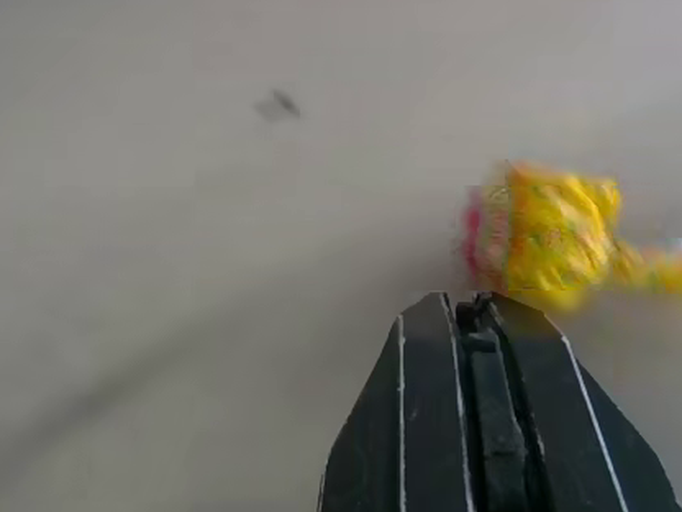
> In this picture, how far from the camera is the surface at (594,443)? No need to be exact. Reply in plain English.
The surface at (594,443) sits about 6 cm away.
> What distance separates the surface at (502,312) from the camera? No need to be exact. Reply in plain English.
It's about 8 cm away.
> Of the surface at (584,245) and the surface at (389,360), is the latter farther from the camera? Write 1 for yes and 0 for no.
0
